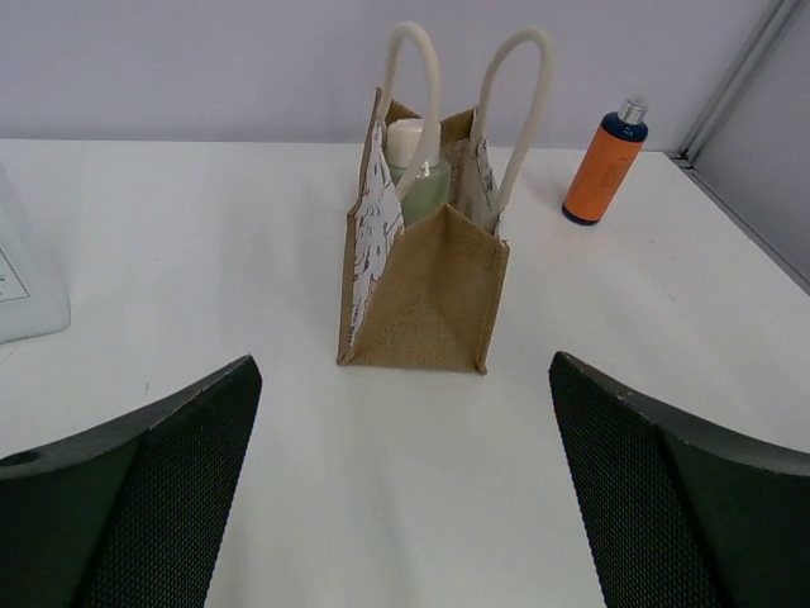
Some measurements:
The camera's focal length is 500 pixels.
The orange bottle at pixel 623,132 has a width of 5.3 cm.
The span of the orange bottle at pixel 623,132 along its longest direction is 15.7 cm.
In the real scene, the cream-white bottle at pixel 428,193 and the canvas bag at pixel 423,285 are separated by 8.1 cm, point to point.
